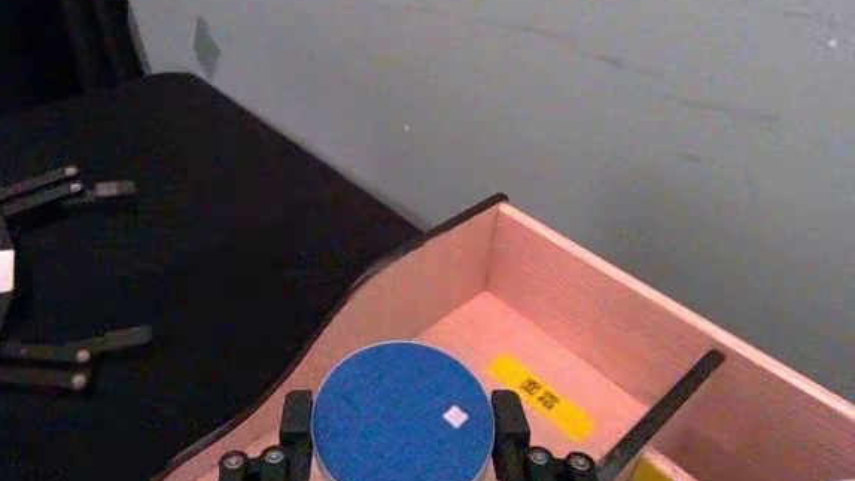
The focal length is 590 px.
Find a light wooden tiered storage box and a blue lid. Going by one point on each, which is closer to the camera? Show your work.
Light wooden tiered storage box: at (495, 288), depth ~ 29.5 cm
Blue lid: at (402, 420), depth ~ 15.1 cm
Comparison: 15.1 < 29.5
Closer to the camera: blue lid
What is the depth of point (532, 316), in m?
0.28
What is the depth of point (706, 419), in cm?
22.4
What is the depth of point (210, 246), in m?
0.47
